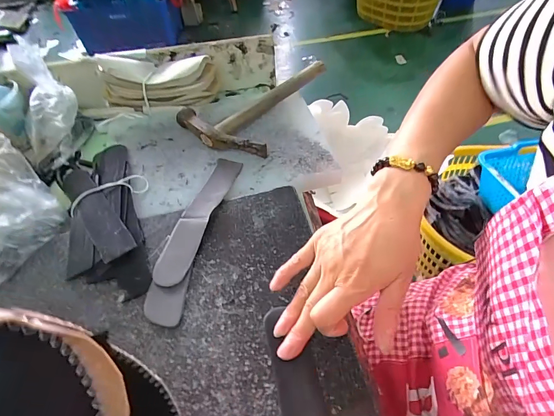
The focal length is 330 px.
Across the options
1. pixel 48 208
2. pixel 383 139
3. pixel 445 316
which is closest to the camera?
pixel 445 316

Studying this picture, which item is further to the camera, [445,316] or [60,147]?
[60,147]

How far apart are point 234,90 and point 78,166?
0.275 m

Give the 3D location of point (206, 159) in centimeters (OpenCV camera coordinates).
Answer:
(-9.3, -6.4, 44.1)

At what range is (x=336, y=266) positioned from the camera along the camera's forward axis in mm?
269

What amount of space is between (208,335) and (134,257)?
116 mm

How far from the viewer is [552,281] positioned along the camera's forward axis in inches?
7.32

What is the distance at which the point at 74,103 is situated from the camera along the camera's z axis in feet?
1.558

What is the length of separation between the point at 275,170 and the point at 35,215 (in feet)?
0.914

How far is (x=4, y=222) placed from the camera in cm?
35.0

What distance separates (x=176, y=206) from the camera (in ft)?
1.295

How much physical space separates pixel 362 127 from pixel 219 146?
1.586 feet

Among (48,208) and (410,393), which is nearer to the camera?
(410,393)

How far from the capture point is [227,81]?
1.861 feet

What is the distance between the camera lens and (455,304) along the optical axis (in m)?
0.352

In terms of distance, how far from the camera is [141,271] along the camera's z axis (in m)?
0.339

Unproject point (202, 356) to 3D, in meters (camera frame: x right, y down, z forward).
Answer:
(-0.064, 0.128, 0.289)

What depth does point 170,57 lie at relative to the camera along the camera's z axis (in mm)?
515

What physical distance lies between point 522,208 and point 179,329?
284 millimetres

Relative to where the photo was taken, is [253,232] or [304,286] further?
[253,232]

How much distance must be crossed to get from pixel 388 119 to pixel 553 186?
5.626 ft

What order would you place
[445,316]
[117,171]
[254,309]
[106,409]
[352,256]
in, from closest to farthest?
[106,409]
[352,256]
[254,309]
[445,316]
[117,171]

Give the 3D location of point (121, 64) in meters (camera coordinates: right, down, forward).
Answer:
(-0.225, -0.207, 0.484)
